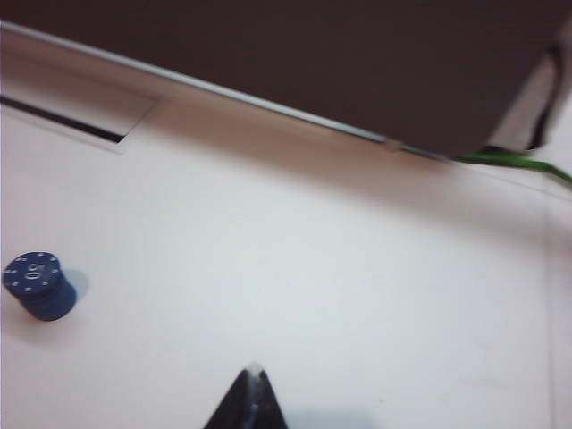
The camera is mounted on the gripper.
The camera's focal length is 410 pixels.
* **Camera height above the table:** 36 cm
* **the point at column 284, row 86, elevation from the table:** 6 cm
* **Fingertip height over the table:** 27 cm
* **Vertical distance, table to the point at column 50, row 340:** 0 cm
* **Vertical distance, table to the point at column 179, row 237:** 0 cm
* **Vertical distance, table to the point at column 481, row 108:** 10 cm
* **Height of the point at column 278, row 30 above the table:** 13 cm
